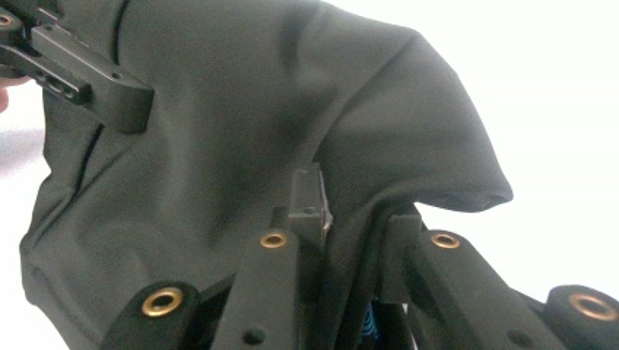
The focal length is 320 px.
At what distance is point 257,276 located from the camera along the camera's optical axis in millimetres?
58

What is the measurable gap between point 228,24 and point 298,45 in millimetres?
27

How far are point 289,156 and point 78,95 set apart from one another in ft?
0.22

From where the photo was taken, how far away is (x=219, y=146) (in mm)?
121

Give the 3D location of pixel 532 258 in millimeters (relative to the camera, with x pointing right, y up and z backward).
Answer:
(114, -43, -160)

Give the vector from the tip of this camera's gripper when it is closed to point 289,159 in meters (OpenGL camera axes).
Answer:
(-0.016, 0.012, -0.004)

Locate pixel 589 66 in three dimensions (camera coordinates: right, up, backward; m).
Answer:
(0.203, 0.078, -0.228)

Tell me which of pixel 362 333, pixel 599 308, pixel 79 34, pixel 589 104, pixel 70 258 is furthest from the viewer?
pixel 589 104

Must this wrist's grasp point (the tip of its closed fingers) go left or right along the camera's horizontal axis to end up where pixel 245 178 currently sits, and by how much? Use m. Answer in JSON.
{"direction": "left", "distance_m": 0.033}

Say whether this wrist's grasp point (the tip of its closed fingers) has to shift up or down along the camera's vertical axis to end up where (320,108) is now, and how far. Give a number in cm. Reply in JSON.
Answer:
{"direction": "up", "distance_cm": 3.0}

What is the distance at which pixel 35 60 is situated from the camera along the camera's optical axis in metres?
0.10

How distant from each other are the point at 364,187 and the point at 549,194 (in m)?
0.15

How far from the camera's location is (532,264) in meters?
0.16

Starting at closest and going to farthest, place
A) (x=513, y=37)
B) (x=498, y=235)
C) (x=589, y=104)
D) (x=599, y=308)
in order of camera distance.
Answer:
(x=599, y=308) → (x=498, y=235) → (x=589, y=104) → (x=513, y=37)

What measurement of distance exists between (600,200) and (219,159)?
0.20 m

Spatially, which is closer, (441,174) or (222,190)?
(441,174)

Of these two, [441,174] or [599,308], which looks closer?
[599,308]

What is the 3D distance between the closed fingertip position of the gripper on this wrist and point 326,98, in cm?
3.4

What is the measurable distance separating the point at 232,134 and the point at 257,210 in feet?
0.10

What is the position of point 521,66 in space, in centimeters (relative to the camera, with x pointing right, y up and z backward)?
(15.9, 8.1, -23.6)

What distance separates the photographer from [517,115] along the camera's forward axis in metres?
0.21

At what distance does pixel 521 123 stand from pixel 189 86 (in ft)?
0.67

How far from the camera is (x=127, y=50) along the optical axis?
0.347 ft

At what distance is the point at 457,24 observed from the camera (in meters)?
0.27

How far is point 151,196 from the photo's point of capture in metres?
0.13

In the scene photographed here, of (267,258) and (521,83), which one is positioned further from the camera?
(521,83)

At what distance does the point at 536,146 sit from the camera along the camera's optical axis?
195 mm
